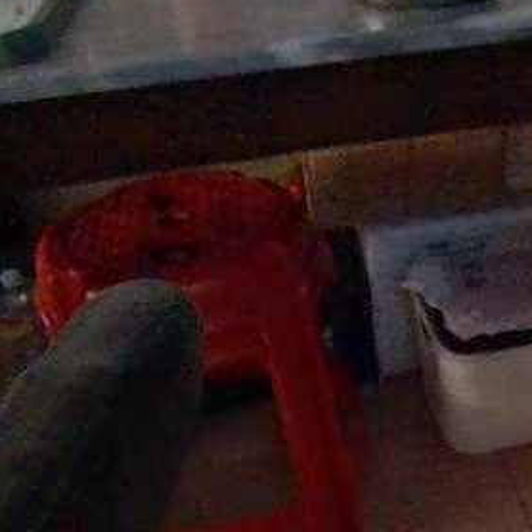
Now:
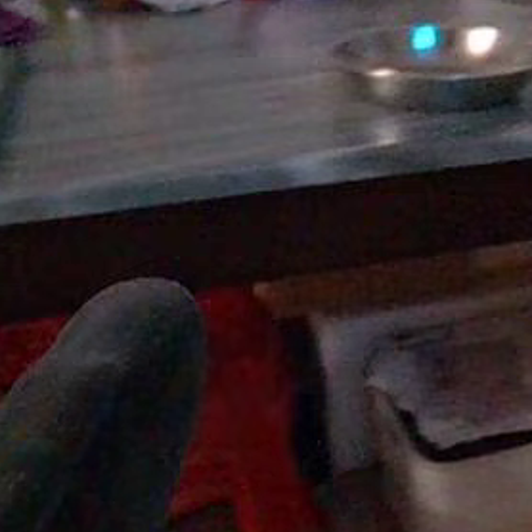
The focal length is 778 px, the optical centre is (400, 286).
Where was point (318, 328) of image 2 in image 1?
[365, 239]
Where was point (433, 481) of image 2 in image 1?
[457, 371]
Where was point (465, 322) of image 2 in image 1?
[498, 233]
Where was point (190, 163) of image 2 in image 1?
[197, 48]
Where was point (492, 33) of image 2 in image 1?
out of view
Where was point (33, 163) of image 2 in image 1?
[79, 52]
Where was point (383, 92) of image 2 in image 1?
out of view
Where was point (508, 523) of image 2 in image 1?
out of view
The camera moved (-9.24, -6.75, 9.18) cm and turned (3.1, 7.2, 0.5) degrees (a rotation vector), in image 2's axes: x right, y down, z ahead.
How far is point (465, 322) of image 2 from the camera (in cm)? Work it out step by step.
In image 1: (498, 233)
Lens distortion: small
With the camera's turn undone = (498, 233) rotated by (-3.1, -7.2, -0.5) degrees = (399, 275)
Disparity in x = 399 - 465 = -66 px
Pixels from centre = 399 - 400 = -1 px
Depth = (focal length * move right - pixels from centre * move ahead) / disparity = (778 * (-9.24) - (-1) * 9.18) / (-66) = (-7188.72 - (-9.18)) / (-66) = -7179.54 / (-66) = 108.8 cm
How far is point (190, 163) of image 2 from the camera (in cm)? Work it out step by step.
In image 1: (197, 48)
Lens distortion: small
With the camera's turn undone = (197, 48) rotated by (-3.1, -7.2, -0.5) degrees = (90, 87)
Disparity in x = 90 - 190 = -100 px
Pixels from centre = 90 - 400 = -310 px
Depth = (focal length * move right - pixels from centre * move ahead) / disparity = (778 * (-9.24) - (-310) * 9.18) / (-100) = (-7188.72 - (-2845.8)) / (-100) = -4342.92 / (-100) = 43.4 cm
